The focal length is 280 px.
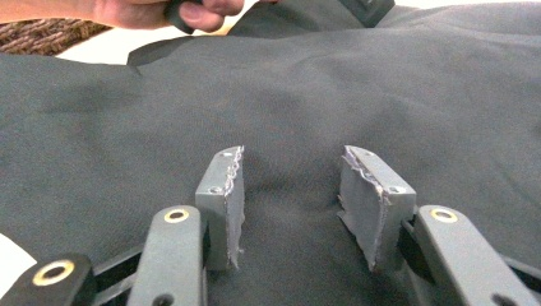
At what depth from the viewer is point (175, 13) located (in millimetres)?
189

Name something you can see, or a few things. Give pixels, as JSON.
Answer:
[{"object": "cloth", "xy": [287, 96]}]

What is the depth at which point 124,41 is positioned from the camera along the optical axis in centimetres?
26.4

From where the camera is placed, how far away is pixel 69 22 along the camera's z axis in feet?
0.835

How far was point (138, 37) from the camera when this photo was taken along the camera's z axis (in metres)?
0.266

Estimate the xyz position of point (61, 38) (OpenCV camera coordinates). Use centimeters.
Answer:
(-19.5, -10.7, 25.8)

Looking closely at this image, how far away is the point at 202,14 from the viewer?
0.187 meters

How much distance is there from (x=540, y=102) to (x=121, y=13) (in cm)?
25.9

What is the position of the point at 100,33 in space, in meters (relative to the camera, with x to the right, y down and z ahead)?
(-0.172, -0.121, 0.279)

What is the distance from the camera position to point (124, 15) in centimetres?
18.3

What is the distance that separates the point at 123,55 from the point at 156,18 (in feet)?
0.255

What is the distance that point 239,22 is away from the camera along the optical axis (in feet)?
0.792

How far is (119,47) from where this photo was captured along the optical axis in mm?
258

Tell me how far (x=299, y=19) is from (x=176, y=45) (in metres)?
0.103
